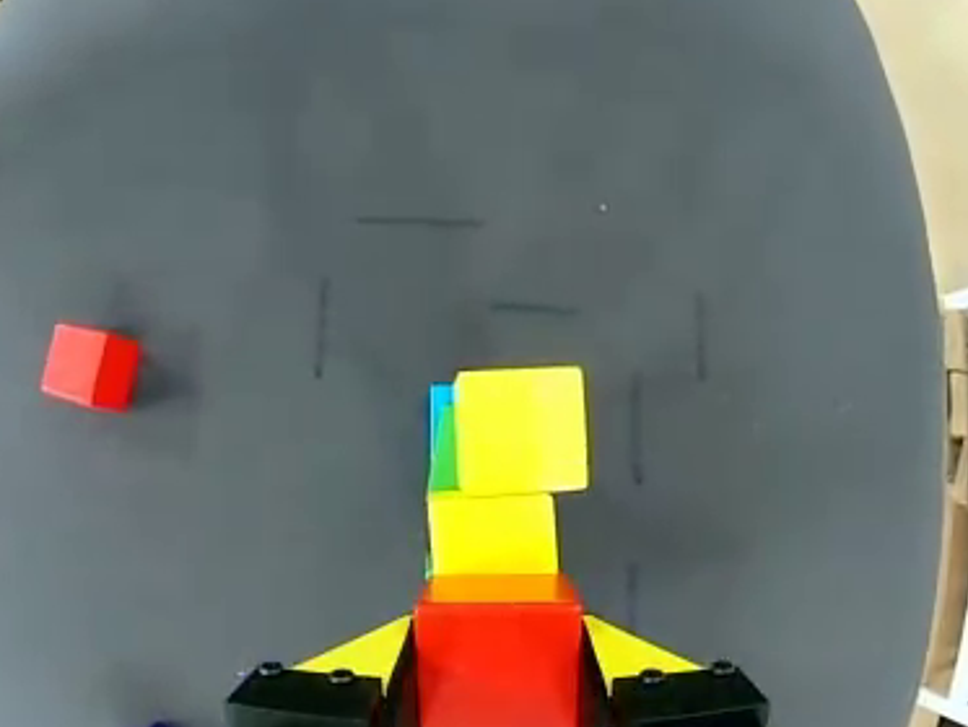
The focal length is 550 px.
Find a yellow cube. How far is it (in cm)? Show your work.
Location: (520, 419)
Edge pixels: (458, 434), (585, 428)
Size in pixels = sqrt((585 - 458)^2 + (434 - 428)^2) = 127 px
Actual size: about 3.0 cm
Depth = focal length * actual size / size in pixels = 550 * 3.0 / 127 = 13.0 cm
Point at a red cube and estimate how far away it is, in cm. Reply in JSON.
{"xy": [89, 364], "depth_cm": 16.3}
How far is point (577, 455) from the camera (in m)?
0.130
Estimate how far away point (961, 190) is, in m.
1.132
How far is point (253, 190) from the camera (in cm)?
20.5
